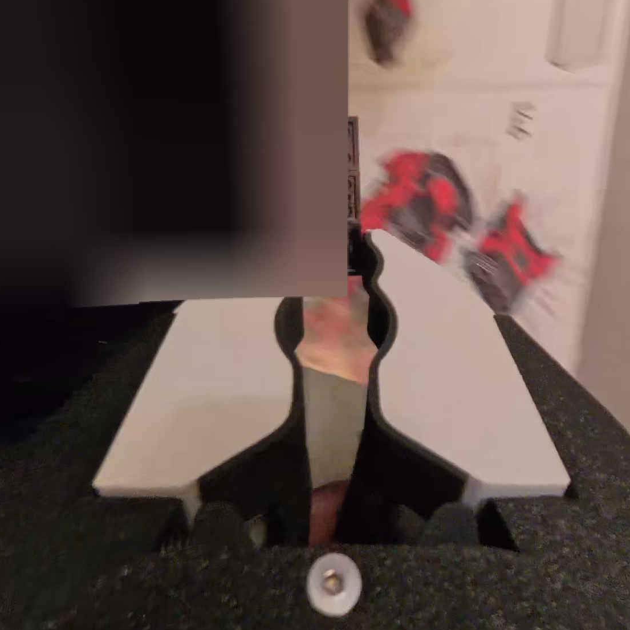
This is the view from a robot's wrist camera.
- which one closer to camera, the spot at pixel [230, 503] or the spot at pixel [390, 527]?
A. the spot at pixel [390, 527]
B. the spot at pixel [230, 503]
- B. the spot at pixel [230, 503]
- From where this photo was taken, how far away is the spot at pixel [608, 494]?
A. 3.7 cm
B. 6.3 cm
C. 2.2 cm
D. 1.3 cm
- B. 6.3 cm
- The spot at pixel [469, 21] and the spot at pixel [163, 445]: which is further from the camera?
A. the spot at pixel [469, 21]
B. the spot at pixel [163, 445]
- A. the spot at pixel [469, 21]
